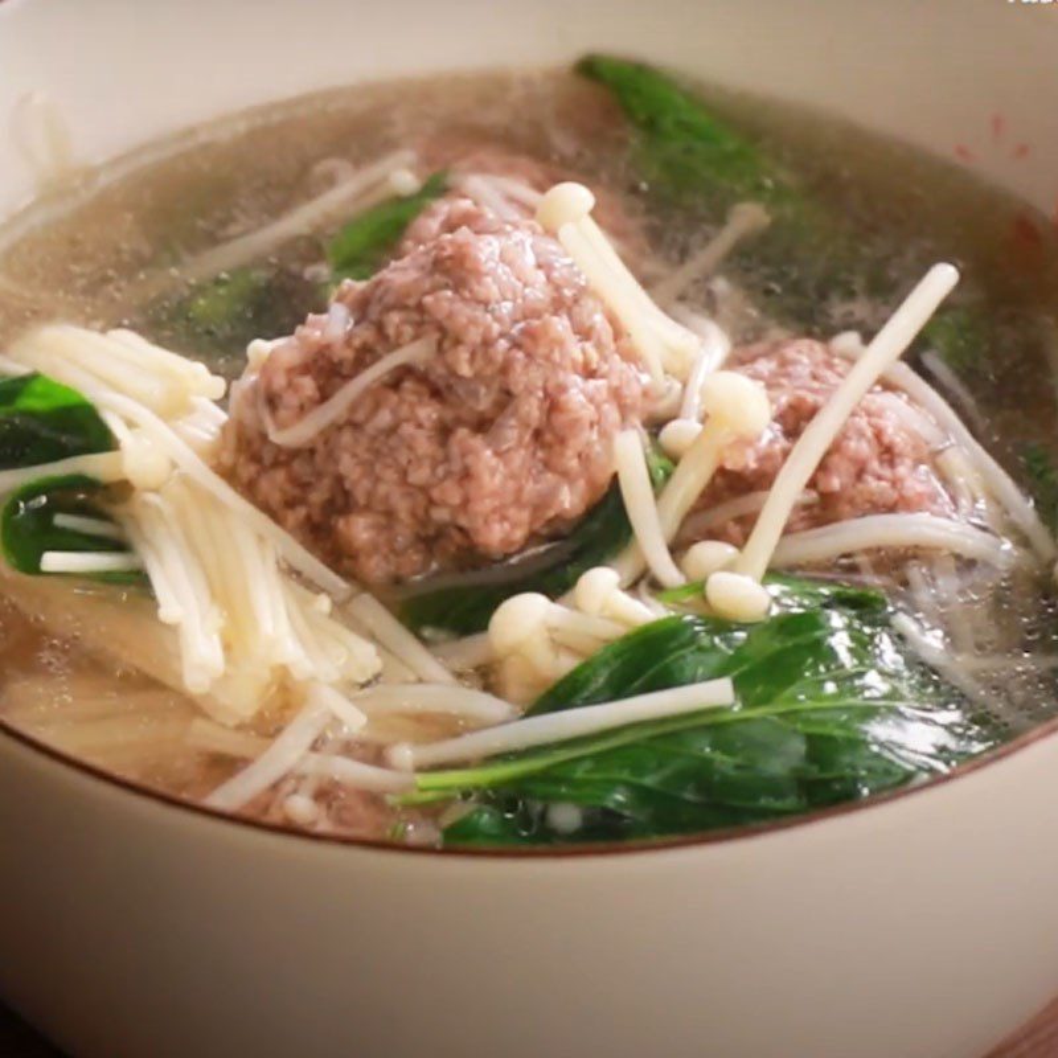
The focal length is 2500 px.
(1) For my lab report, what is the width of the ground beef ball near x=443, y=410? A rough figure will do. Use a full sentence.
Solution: The width across the ground beef ball near x=443, y=410 works out to 0.05 m.
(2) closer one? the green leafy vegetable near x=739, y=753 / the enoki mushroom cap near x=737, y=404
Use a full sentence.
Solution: Of the enoki mushroom cap near x=737, y=404 and the green leafy vegetable near x=739, y=753, the one nearer the lens is the green leafy vegetable.
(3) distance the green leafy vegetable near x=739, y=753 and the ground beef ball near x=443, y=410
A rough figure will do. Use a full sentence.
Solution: Measured in 3D, the distance from the green leafy vegetable near x=739, y=753 to the ground beef ball near x=443, y=410 is 0.06 m.
